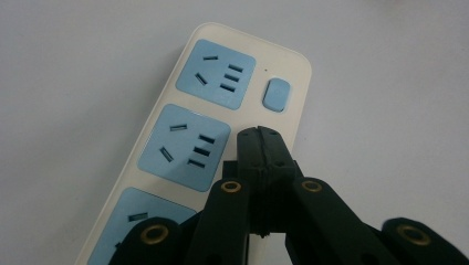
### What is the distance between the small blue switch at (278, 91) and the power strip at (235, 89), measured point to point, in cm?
2.3 centimetres

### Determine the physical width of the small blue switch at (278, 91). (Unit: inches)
0.5 inches

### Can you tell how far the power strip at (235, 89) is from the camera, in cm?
12.4 centimetres

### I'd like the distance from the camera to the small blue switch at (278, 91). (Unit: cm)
12.7 centimetres

